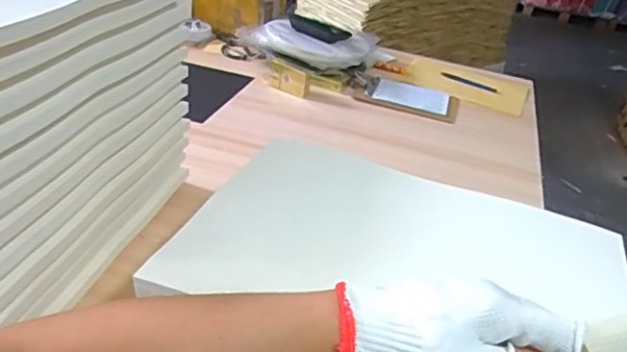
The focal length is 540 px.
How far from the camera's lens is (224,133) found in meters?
0.955

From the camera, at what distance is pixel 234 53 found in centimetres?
126.6

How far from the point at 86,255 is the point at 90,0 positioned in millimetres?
258

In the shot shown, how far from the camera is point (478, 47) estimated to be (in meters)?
2.691

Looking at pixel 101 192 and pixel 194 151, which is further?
pixel 194 151

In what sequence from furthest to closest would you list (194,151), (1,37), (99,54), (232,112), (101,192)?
(232,112) > (194,151) > (101,192) > (99,54) > (1,37)

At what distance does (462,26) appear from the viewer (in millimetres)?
2530

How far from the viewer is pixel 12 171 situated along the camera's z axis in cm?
43.9

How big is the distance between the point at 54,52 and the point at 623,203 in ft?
8.189

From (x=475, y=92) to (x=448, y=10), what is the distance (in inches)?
52.39

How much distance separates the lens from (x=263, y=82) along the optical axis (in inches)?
44.77

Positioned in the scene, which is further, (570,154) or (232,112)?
(570,154)

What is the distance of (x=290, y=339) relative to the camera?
0.330 m

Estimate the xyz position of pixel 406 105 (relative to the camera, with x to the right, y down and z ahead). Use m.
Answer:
(0.191, -0.146, 1.114)

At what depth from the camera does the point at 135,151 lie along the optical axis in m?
0.627

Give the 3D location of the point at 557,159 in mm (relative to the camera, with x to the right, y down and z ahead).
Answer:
(1120, -77, 2485)

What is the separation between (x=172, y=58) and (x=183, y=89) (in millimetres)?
58

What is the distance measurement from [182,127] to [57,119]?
26.5cm

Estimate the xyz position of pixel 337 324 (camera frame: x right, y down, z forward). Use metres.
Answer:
(0.014, 0.091, 0.332)

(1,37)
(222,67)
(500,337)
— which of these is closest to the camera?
(500,337)

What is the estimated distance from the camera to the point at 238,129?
977 millimetres

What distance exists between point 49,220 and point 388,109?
2.427 ft

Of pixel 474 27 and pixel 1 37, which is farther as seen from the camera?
pixel 474 27
